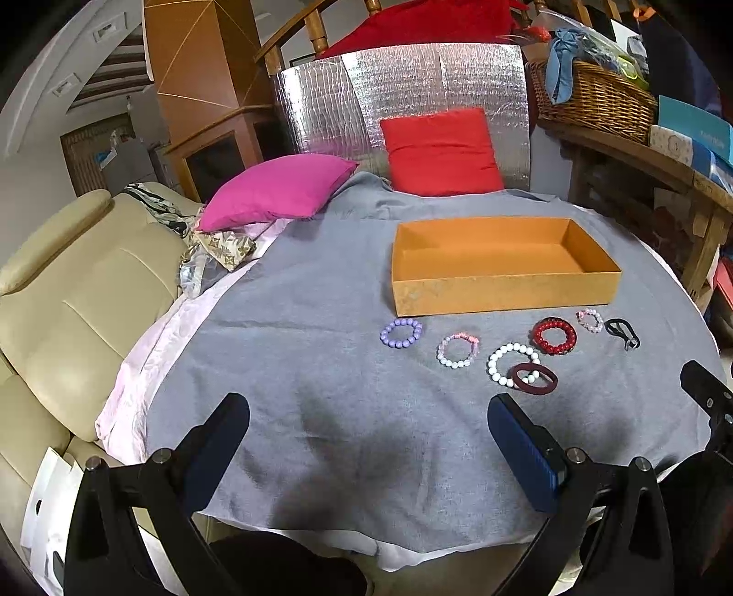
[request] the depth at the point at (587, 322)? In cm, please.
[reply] 31.5 centimeters, roughly.
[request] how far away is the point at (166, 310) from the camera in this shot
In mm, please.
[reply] The camera is 624 millimeters from the point at (166, 310).
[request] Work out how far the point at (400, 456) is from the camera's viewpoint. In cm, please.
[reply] It's 26.0 centimeters away.
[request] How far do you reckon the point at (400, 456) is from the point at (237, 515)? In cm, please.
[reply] My estimate is 19.9 centimeters.
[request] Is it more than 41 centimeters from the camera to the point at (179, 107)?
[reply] Yes.
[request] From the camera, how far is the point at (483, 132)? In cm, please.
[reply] Approximately 82.7 centimeters.
